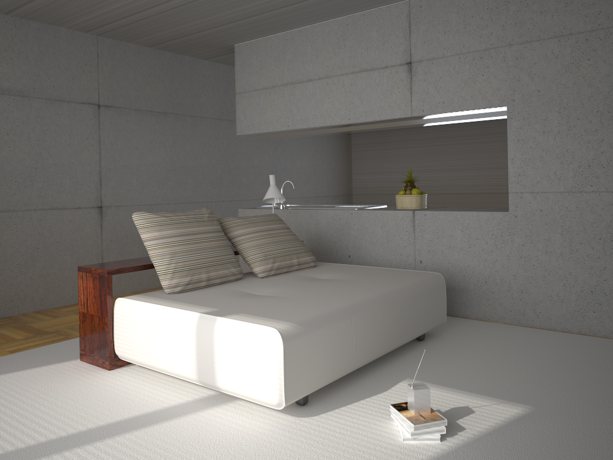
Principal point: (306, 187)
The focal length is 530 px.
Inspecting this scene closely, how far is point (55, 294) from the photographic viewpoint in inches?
232

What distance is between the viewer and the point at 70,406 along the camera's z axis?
3151mm

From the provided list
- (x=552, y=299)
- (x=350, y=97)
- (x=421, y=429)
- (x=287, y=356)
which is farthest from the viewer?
(x=350, y=97)

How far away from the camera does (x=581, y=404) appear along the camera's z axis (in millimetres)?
3028

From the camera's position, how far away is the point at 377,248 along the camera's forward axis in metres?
5.61

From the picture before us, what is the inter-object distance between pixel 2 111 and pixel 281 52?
3107 millimetres

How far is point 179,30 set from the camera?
6192mm

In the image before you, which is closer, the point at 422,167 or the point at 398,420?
the point at 398,420

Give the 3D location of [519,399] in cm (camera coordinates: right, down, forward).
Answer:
(126, 125, 312)

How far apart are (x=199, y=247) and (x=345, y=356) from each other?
1484 millimetres

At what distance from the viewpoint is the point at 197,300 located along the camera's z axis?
3.60m

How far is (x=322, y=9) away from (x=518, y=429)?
170 inches

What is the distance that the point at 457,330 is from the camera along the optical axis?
4.61m

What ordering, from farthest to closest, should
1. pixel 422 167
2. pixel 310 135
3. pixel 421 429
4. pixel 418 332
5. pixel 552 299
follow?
pixel 422 167 → pixel 310 135 → pixel 552 299 → pixel 418 332 → pixel 421 429

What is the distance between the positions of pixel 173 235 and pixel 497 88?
312cm

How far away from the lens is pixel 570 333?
443cm

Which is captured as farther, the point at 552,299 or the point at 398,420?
the point at 552,299

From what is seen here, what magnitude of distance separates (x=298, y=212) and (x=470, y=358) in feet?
9.49

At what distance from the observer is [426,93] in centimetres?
524

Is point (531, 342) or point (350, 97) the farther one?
point (350, 97)

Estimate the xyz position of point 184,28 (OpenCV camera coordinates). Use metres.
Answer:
(-1.41, -1.84, 6.13)

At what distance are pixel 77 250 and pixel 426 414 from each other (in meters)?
4.71

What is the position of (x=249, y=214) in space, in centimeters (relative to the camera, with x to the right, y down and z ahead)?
(-73, 35, 677)
